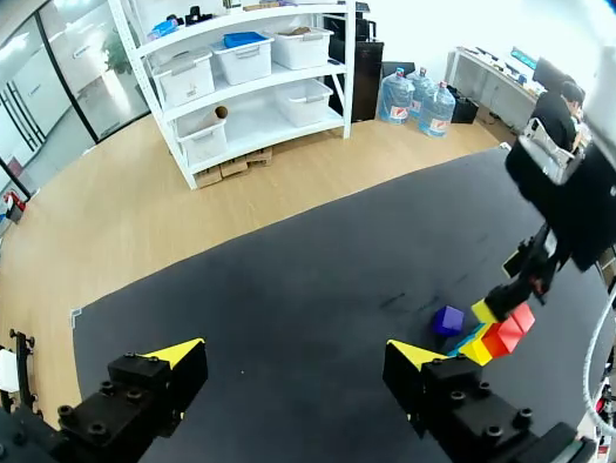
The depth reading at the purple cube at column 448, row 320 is 26 centimeters.
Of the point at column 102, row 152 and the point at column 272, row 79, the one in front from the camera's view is the point at column 272, row 79.
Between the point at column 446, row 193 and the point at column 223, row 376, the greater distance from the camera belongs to the point at column 446, row 193.
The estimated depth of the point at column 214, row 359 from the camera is 27 centimeters.
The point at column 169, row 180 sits 147 centimeters from the camera.
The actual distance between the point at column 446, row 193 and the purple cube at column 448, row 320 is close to 26 centimeters.
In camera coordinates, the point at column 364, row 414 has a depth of 23 centimeters.
